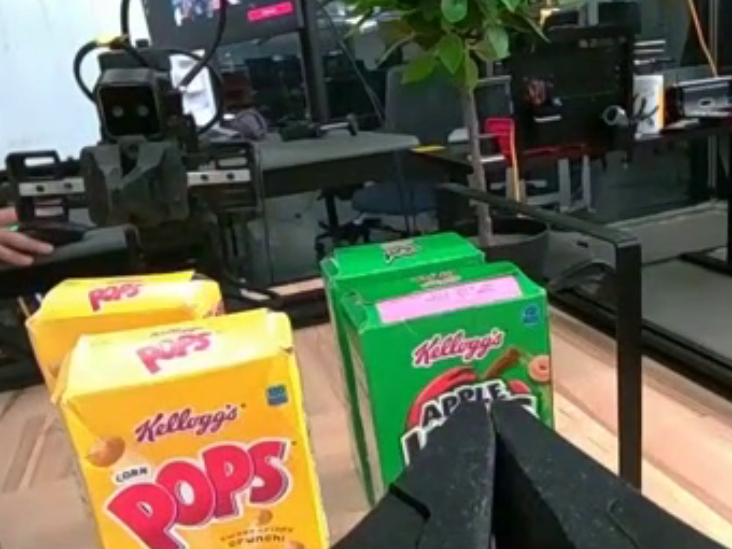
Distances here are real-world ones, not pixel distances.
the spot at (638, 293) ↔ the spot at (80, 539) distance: 30.1 cm
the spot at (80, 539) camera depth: 36.6 cm
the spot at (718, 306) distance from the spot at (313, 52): 230.8 cm
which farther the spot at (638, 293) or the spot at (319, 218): the spot at (319, 218)
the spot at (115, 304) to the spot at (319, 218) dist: 356.6 cm
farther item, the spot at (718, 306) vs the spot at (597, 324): the spot at (718, 306)
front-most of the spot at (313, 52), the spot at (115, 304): the spot at (115, 304)
